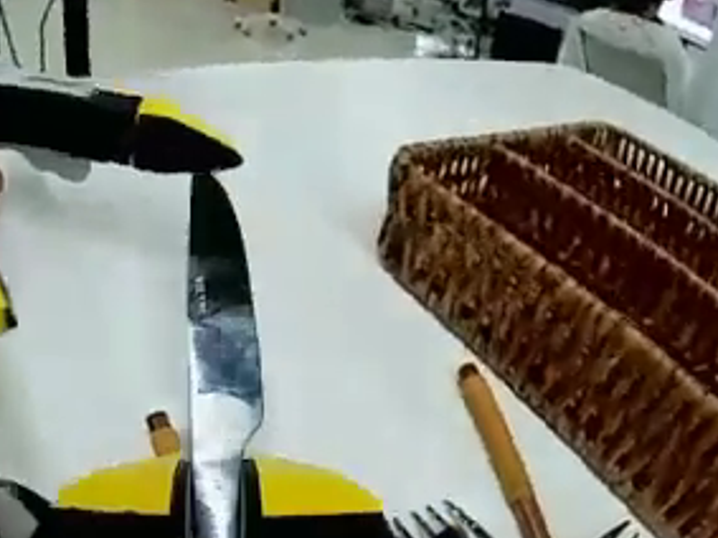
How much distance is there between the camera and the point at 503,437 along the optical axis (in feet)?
0.599

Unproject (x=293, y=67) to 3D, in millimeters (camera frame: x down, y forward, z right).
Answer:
(-206, 519, -61)

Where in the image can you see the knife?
(221, 351)

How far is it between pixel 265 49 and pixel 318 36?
0.696 metres

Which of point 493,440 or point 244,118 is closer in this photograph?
point 493,440

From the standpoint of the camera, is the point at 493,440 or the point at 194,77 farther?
the point at 194,77

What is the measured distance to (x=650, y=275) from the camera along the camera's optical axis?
23.3 centimetres

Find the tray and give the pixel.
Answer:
[663,364]

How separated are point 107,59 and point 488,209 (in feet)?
10.346

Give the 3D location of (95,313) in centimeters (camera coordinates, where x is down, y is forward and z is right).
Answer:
(1.9, 19.5, -10.4)

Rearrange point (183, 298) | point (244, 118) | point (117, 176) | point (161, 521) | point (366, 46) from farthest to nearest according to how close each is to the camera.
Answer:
1. point (366, 46)
2. point (244, 118)
3. point (117, 176)
4. point (183, 298)
5. point (161, 521)

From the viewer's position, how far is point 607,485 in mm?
178

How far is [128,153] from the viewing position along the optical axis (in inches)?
8.59

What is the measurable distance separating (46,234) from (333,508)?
20.6 cm

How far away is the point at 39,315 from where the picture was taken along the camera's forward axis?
0.184 m

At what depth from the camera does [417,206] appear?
0.234m

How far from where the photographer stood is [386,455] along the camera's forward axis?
17.9cm

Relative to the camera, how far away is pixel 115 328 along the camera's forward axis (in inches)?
7.54
